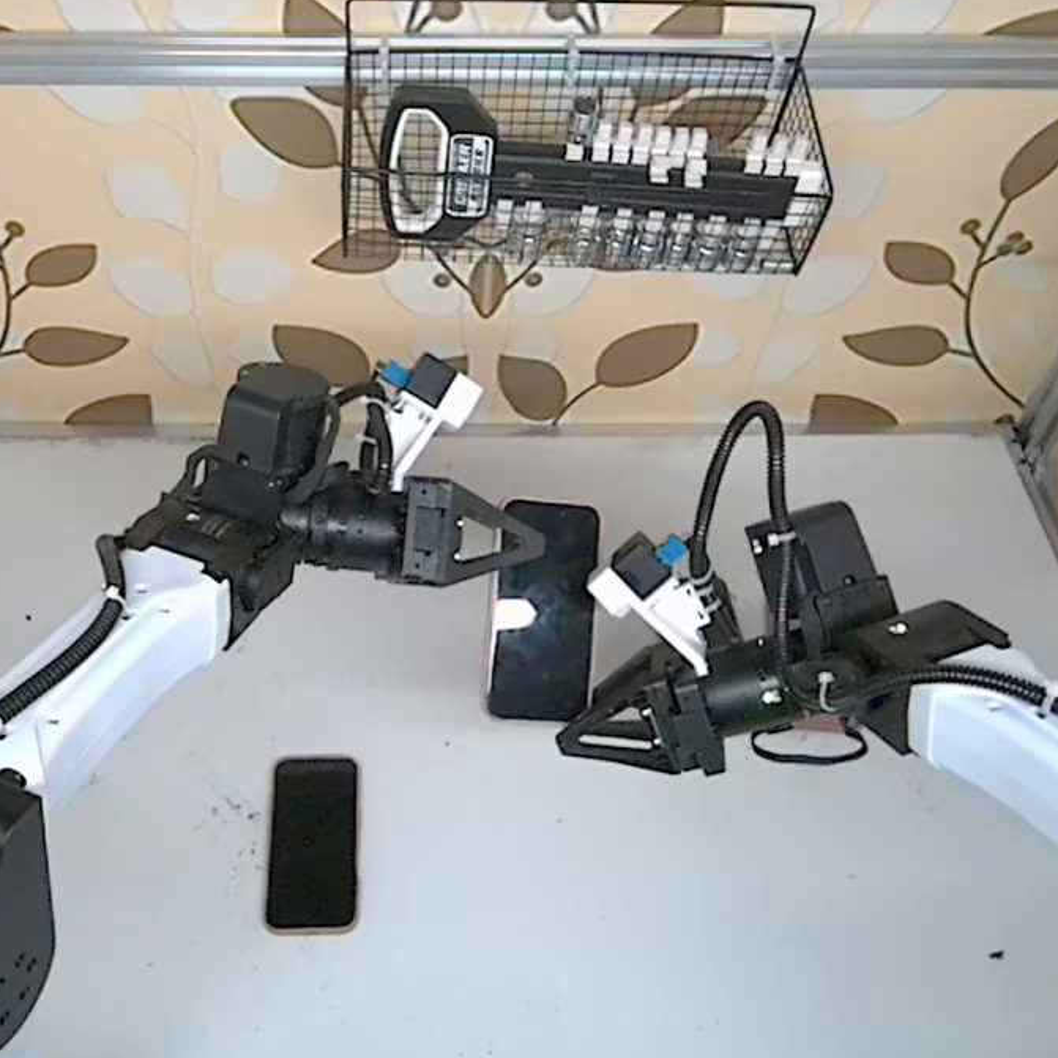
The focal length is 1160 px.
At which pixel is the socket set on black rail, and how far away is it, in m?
(672, 196), 0.852 m
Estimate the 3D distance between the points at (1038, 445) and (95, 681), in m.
1.090
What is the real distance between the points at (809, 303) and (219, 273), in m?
0.574
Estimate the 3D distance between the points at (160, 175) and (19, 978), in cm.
74.4
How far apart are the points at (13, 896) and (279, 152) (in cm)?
72.8
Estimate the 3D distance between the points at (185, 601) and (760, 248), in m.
0.547
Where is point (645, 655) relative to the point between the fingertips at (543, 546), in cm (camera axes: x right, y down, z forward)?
6.9, 7.2, 1.1
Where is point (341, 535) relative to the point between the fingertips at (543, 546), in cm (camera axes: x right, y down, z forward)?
-12.9, -0.7, -4.6
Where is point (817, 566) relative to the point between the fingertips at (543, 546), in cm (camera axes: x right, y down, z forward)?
15.3, 1.2, -7.6
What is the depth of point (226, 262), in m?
1.103
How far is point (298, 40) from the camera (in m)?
0.935
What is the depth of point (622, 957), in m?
0.887
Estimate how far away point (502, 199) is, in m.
0.870
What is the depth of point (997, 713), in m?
0.570
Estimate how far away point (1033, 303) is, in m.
1.125
